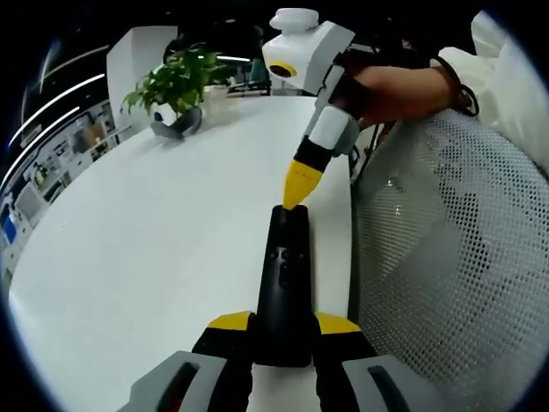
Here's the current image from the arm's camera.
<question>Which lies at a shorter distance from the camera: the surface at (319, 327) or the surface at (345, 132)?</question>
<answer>surface at (319, 327)</answer>
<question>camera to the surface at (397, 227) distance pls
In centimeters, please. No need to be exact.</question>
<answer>14</answer>
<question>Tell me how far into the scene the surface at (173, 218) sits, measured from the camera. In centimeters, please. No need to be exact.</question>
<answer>21</answer>
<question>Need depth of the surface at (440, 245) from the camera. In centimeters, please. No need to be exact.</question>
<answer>9</answer>
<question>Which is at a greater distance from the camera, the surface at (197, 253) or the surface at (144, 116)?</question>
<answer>surface at (144, 116)</answer>
